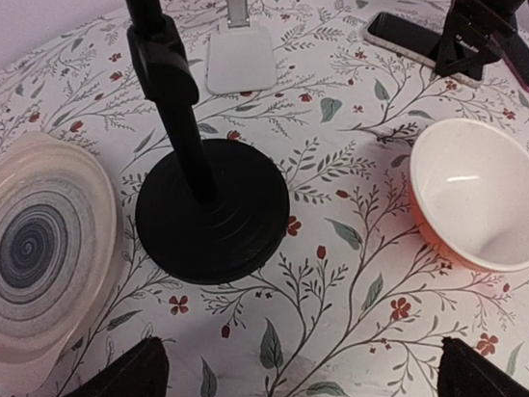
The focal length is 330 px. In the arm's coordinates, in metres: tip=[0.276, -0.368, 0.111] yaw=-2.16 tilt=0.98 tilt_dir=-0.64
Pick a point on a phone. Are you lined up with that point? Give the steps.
Phone: pixel (387, 31)
Going straight down, the gripper lands at: (288, 366)
Gap right in the image ≈ 0.111 m
Gap up in the image ≈ 0.346 m
Image right, in the arm's axes = (cos(yaw), sin(yaw)) = (cos(-2.16), sin(-2.16)) = (-0.556, -0.831)
Image up, in the arm's axes = (-sin(yaw), cos(yaw)) = (0.831, -0.556)
Move = gap right * image right + gap up * image up = 0.111 * (-0.556, -0.831) + 0.346 * (0.831, -0.556) = (0.226, -0.285) m
Target = tip + move = (0.276, -0.368) + (0.226, -0.285) = (0.502, -0.653) m
Length of the move = sqrt(0.226^2 + (-0.285)^2) = 0.364 m
Lined up (within 0.02 m)? 0.364 >= 0.02, so no
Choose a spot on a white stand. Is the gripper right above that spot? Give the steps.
White stand: pixel (240, 62)
Going straight down, the gripper lands at: (288, 366)
Gap right in the image ≈ -0.053 m
Gap up in the image ≈ 0.269 m
Image right, in the arm's axes = (cos(yaw), sin(yaw)) = (cos(-2.16), sin(-2.16)) = (-0.556, -0.831)
Image up, in the arm's axes = (-sin(yaw), cos(yaw)) = (0.831, -0.556)
Move = gap right * image right + gap up * image up = -0.053 * (-0.556, -0.831) + 0.269 * (0.831, -0.556) = (0.253, -0.106) m
Target = tip + move = (0.276, -0.368) + (0.253, -0.106) = (0.529, -0.474) m
Length of the move = sqrt(0.253^2 + (-0.106)^2) = 0.274 m
Lined up (within 0.02 m)? 0.274 >= 0.02, so no
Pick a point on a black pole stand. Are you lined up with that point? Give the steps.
Black pole stand: pixel (212, 203)
Going straight down, the gripper lands at: (288, 366)
Gap right in the image ≈ -0.053 m
Gap up in the image ≈ 0.101 m
Image right, in the arm's axes = (cos(yaw), sin(yaw)) = (cos(-2.16), sin(-2.16)) = (-0.556, -0.831)
Image up, in the arm's axes = (-sin(yaw), cos(yaw)) = (0.831, -0.556)
Move = gap right * image right + gap up * image up = -0.053 * (-0.556, -0.831) + 0.101 * (0.831, -0.556) = (0.113, -0.012) m
Target = tip + move = (0.276, -0.368) + (0.113, -0.012) = (0.389, -0.380) m
Length of the move = sqrt(0.113^2 + (-0.012)^2) = 0.114 m
Lined up (within 0.02 m)? 0.114 >= 0.02, so no
